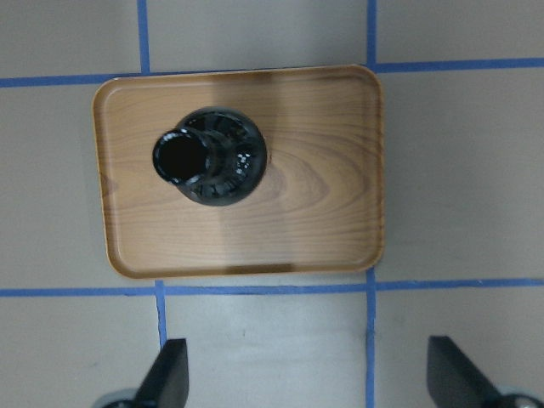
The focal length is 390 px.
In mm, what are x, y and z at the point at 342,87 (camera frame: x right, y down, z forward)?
(71, -123, 417)

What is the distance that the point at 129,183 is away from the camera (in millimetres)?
435

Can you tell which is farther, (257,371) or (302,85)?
(257,371)

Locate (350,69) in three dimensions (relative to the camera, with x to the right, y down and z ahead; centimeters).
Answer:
(7.8, -14.0, 41.2)

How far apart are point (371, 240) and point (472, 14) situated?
26.0 centimetres

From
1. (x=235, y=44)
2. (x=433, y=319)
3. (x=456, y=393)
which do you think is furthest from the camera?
(x=433, y=319)

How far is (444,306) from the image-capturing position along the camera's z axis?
0.45 meters

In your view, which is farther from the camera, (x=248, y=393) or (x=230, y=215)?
(x=248, y=393)

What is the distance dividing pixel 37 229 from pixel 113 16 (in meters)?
0.25

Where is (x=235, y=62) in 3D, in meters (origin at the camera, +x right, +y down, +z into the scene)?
(-0.043, -0.150, 0.419)

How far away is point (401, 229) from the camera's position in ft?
1.44

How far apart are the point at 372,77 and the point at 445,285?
0.24 metres

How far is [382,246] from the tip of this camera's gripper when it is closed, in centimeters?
28.9

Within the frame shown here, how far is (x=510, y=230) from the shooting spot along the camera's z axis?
43.6 cm

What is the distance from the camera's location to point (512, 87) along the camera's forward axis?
16.41 inches

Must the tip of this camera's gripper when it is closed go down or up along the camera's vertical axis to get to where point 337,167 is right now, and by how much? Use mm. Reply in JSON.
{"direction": "up", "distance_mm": 97}

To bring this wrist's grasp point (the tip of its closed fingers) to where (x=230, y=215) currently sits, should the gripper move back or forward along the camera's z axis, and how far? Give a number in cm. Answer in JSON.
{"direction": "forward", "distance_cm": 27.7}

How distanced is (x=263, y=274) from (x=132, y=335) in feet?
0.57

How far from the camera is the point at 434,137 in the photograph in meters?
0.42

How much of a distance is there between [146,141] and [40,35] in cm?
16.0

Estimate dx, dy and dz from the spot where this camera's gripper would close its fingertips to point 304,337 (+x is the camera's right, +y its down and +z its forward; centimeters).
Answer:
(2.2, 9.7, 29.6)

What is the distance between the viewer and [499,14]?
0.41 m

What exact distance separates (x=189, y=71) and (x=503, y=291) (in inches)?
16.80

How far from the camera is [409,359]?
45.8cm

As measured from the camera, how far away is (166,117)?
1.397 feet

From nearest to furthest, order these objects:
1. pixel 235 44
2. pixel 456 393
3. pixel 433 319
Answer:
pixel 456 393, pixel 235 44, pixel 433 319

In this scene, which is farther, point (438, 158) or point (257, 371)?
point (257, 371)
